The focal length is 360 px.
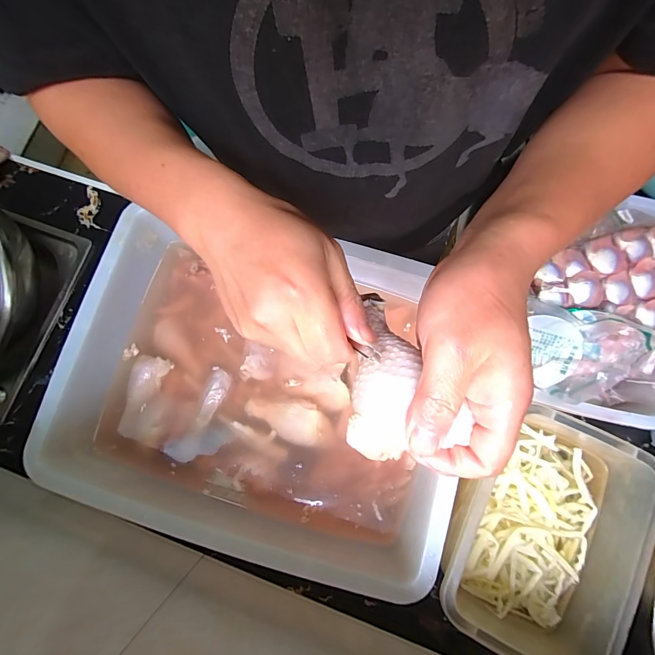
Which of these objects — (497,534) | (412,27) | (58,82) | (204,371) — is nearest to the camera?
(412,27)

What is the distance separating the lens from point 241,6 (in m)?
0.185

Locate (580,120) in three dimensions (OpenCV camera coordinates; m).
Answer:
(0.170, -0.139, 0.243)

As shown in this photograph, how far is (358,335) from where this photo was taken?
0.212 metres

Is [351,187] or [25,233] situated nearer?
[351,187]

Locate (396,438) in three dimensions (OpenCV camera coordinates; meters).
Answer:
(0.038, 0.062, 0.201)

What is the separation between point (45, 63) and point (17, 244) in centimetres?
50.4

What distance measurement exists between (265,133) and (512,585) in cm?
54.7

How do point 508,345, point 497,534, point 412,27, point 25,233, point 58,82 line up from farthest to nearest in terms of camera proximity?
point 25,233
point 497,534
point 58,82
point 412,27
point 508,345

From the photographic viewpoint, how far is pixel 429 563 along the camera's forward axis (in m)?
0.387

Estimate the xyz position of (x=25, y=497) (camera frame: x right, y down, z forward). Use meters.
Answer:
(-0.382, 0.215, 0.458)

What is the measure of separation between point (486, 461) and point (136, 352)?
0.505 metres

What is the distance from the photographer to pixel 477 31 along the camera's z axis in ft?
0.625

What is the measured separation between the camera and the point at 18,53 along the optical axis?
230mm

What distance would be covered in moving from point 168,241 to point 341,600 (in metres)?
0.554

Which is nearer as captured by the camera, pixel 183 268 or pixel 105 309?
pixel 105 309

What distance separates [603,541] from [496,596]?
0.140 m

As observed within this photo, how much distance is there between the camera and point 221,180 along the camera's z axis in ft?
0.719

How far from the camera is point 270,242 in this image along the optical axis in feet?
0.649

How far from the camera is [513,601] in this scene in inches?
16.76

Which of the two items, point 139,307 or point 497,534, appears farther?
point 139,307

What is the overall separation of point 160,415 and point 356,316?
0.421m

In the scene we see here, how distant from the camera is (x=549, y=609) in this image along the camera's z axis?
1.378 ft
